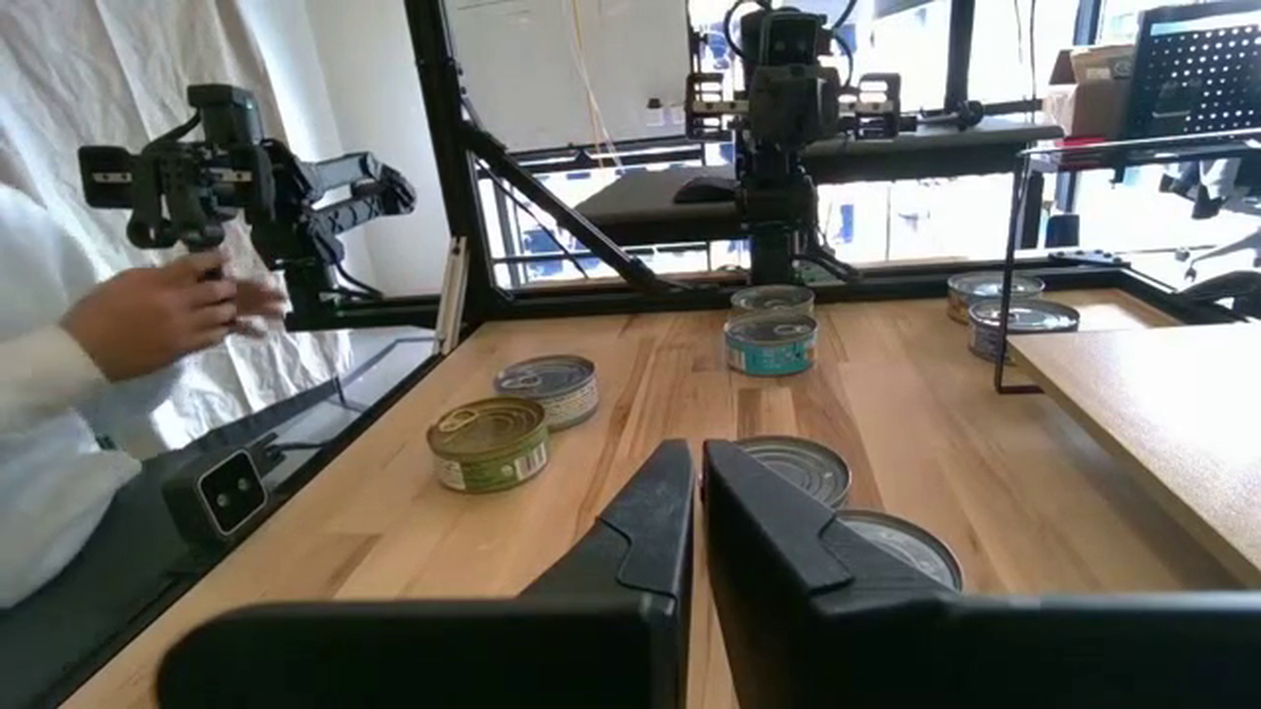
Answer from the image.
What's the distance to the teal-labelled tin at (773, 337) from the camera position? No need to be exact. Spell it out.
Twenty-two inches
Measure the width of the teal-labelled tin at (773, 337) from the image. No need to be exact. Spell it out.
Three inches
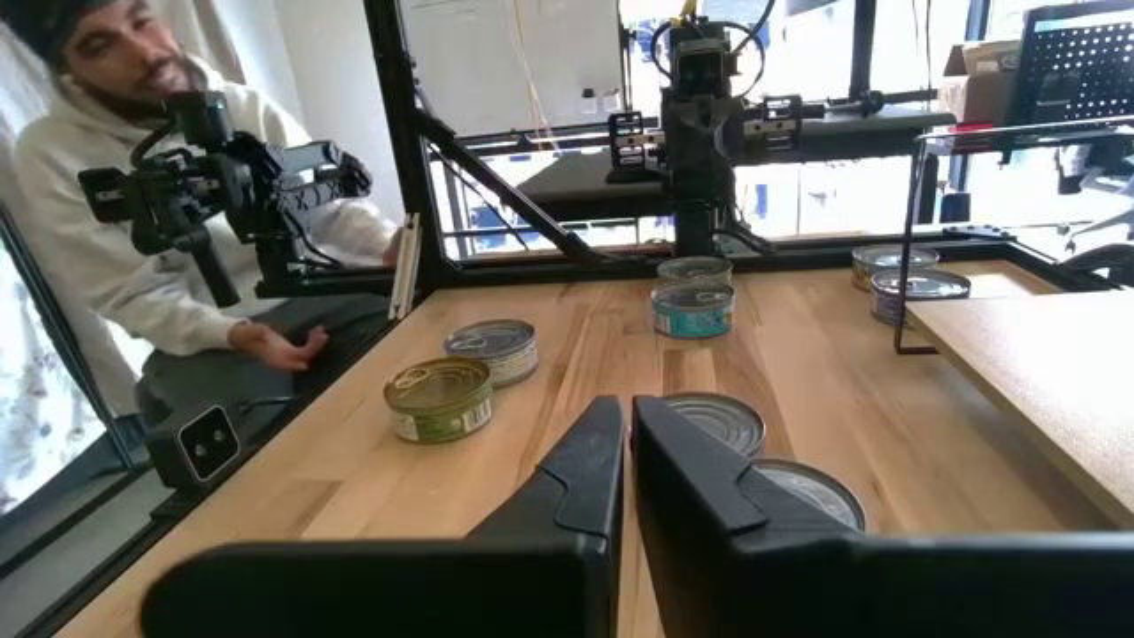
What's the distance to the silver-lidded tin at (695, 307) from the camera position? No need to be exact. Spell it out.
Twenty-two inches
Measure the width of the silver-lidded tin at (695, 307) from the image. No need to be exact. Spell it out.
Three inches
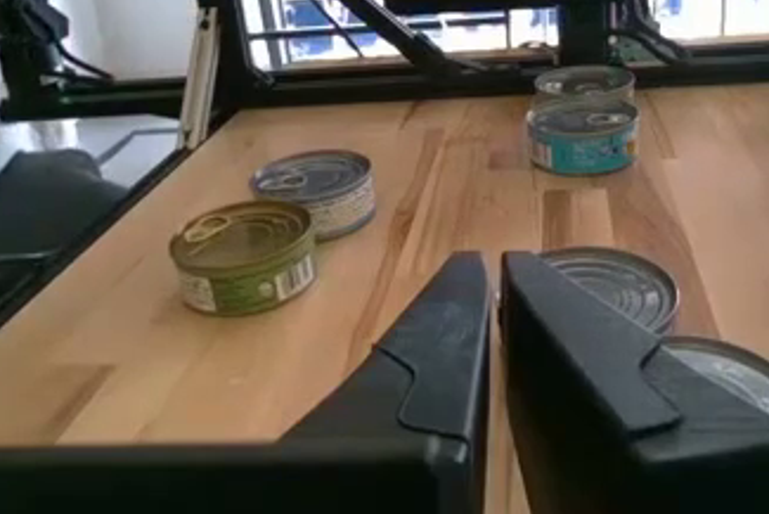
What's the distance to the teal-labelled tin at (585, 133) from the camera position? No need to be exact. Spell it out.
Twenty-two inches
